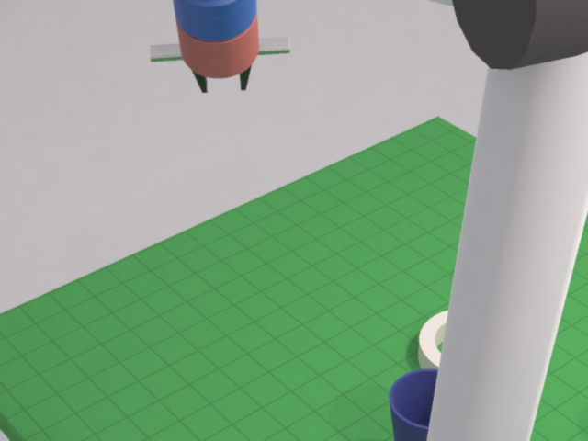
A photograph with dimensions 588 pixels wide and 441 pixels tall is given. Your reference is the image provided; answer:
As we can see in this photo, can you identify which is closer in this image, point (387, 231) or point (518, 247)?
point (518, 247)

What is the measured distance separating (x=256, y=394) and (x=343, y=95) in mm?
2335

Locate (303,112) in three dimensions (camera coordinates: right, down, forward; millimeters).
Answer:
(27, -300, 3404)

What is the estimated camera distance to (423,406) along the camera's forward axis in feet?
3.689

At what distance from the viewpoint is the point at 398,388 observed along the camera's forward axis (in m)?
1.097

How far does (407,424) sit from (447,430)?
1.220 ft

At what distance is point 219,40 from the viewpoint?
0.981 meters

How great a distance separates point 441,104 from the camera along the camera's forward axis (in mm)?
3431

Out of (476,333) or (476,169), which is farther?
(476,333)

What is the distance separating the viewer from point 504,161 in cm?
55.4

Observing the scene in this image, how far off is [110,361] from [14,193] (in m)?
1.919

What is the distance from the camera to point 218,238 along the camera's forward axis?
4.693 feet

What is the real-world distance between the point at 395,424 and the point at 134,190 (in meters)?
2.096

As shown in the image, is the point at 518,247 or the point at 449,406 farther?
the point at 449,406

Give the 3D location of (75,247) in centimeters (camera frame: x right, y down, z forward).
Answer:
(-51.7, 6.4, 290.0)

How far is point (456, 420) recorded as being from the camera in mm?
677

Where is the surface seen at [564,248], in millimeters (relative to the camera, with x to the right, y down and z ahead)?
(130, 13, 587)

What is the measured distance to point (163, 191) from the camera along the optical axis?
309.0 cm

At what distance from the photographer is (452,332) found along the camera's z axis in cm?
64.7

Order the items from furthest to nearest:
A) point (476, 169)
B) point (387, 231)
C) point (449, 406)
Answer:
point (387, 231) > point (449, 406) > point (476, 169)

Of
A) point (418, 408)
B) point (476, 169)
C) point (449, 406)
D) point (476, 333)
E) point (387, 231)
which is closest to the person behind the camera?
point (476, 169)

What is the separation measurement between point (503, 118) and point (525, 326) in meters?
0.125

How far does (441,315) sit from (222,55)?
0.418 metres
